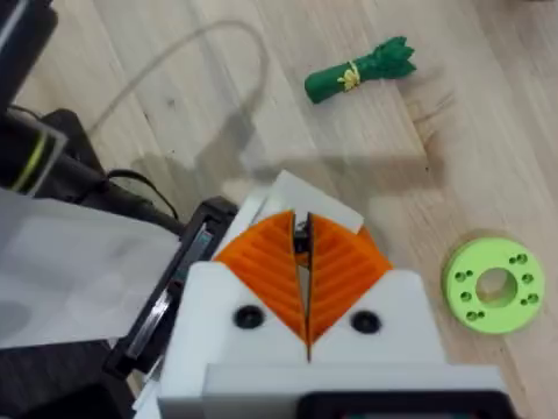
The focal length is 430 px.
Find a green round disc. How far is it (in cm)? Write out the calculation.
Pixel: (498, 313)
Edge pixels: (444, 285), (544, 285)
Size in the image = 544 - 444 = 100 px
Physical size: about 8.9 cm
Depth = focal length * physical size / size in the image = 430 * 8.9 / 100 = 38.3 cm
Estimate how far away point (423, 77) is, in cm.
39.3
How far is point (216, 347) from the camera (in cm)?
11.1
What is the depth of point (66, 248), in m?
0.160
